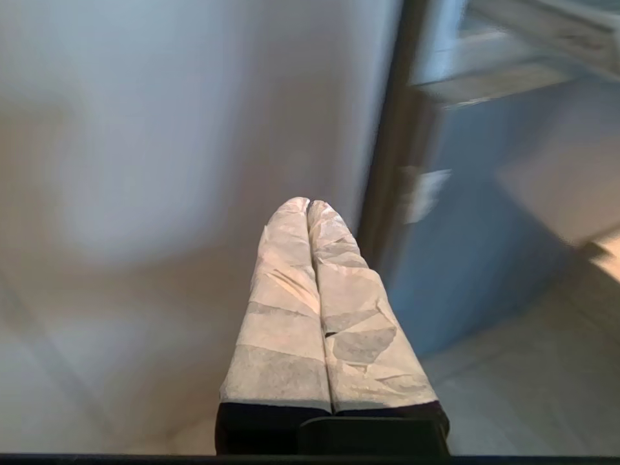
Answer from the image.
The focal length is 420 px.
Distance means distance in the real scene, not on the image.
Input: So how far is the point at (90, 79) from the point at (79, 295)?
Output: The distance is about 0.307 meters.
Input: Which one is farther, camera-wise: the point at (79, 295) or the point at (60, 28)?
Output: The farther one is the point at (79, 295).
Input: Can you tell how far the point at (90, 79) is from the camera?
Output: The point at (90, 79) sits about 0.378 meters away.
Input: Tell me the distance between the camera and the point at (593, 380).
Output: Roughly 1.193 meters.
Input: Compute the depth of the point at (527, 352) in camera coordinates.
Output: 1.236 meters from the camera.
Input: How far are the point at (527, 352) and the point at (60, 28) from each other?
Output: Roughly 1.312 meters.
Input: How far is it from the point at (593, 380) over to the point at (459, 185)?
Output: Around 0.880 meters.
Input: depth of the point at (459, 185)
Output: The point at (459, 185) sits about 0.661 meters away.
